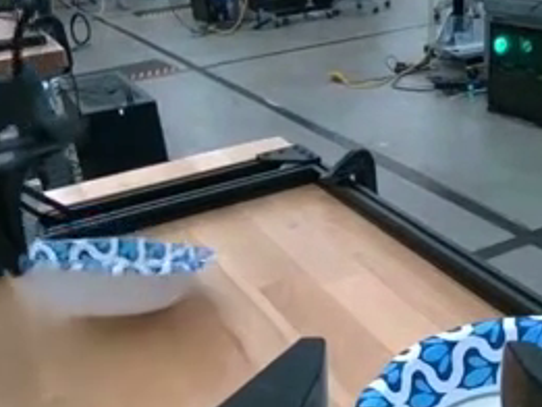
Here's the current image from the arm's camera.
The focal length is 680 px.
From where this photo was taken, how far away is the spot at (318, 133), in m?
Roughly 3.617m
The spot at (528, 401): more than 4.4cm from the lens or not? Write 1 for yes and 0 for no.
1
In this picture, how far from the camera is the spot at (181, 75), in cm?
Roughly 503.5cm
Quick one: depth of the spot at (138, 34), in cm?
Roughly 590.6cm
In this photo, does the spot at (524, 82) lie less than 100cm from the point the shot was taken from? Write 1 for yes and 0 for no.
0
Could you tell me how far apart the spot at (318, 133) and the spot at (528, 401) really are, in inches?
Roughly 140.1in
